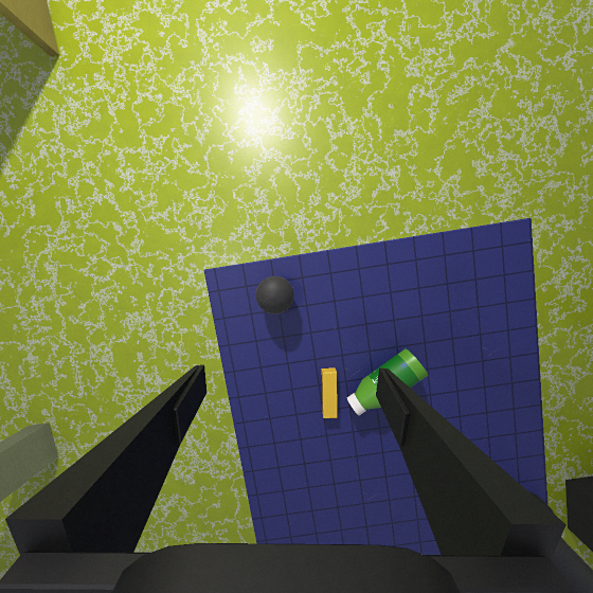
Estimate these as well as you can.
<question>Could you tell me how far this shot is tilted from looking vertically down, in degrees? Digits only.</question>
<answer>6</answer>
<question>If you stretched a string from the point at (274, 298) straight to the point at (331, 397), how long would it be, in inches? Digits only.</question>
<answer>7.2</answer>
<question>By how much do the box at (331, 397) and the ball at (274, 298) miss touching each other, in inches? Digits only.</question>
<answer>4.4</answer>
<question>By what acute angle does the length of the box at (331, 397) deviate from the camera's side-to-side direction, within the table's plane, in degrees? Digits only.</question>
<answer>88</answer>
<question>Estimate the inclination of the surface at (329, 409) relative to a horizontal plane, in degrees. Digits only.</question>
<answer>0</answer>
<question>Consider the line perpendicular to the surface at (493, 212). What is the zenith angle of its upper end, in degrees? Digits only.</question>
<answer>0</answer>
